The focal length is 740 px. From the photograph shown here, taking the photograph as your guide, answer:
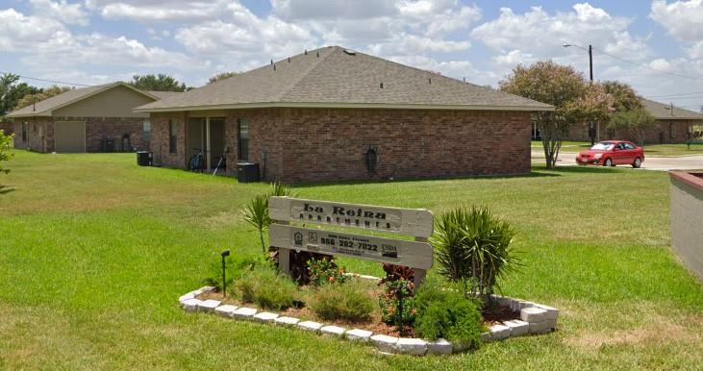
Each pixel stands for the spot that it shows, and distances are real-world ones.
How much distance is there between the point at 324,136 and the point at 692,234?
16.6m

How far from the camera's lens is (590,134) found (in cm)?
6631

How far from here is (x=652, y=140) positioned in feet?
232

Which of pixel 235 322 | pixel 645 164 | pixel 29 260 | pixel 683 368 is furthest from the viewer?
pixel 645 164

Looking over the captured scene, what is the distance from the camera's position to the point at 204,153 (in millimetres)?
31438

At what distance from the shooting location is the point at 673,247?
11305mm

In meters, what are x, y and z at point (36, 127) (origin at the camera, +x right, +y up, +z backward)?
(-22.95, 4.23, -54.09)

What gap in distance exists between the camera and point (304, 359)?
6246 millimetres

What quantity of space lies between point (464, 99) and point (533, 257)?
58.4 ft

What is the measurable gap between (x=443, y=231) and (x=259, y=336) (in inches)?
82.0

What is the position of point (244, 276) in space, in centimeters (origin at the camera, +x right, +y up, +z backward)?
(-118, -100, -821)

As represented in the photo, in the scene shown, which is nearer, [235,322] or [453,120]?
[235,322]

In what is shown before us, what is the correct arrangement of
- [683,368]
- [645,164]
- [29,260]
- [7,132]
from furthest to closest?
[7,132], [645,164], [29,260], [683,368]

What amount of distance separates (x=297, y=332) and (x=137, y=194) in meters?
15.3

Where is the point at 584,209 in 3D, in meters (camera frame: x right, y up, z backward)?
(5.33, -0.54, -17.02)

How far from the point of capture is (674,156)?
50.7 metres

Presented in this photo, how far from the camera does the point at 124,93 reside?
51.3 metres

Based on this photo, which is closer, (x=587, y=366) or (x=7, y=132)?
(x=587, y=366)

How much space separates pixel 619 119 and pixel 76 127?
4221 cm

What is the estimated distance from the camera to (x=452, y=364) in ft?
20.2

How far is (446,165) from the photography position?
2802 cm

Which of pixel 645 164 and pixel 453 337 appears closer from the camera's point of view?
pixel 453 337

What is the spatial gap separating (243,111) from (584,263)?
1828 centimetres
